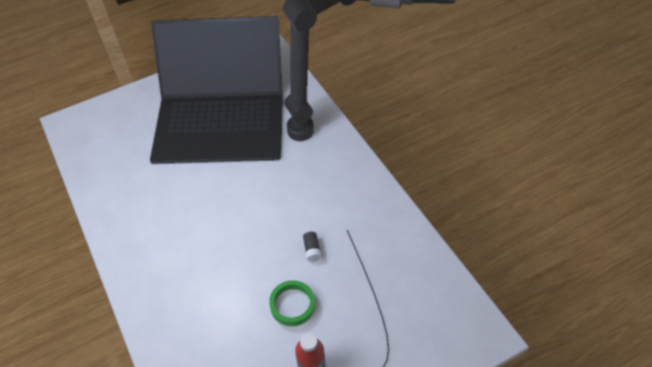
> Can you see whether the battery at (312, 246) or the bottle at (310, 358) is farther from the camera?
The battery is farther.
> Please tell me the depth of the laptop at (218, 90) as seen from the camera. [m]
Close to 1.65 m.
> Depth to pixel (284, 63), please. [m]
About 1.75 m from the camera.
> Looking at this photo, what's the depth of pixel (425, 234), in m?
Depth: 1.39 m.
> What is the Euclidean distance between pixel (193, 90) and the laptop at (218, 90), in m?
About 0.07 m, straight-line.
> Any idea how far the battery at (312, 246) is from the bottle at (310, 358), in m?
Straight line: 0.31 m.
